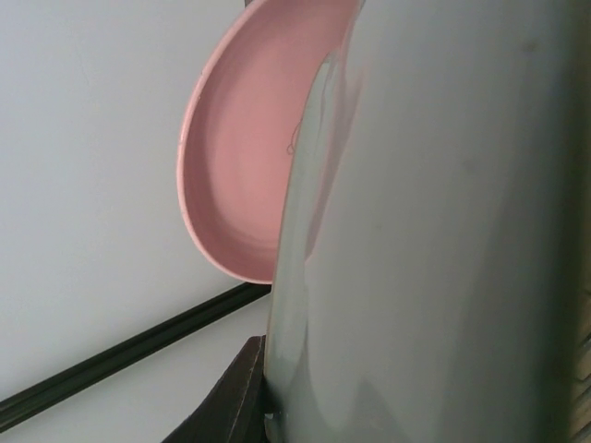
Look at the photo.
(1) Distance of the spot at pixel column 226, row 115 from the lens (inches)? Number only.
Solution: 8.5
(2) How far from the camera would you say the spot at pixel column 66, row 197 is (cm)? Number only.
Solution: 41.7
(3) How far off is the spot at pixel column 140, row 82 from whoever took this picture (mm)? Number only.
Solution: 406
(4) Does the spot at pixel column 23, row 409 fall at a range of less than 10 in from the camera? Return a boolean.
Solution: false
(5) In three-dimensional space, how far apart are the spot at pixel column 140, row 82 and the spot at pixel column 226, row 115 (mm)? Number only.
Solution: 252
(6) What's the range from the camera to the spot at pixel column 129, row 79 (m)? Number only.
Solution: 0.398
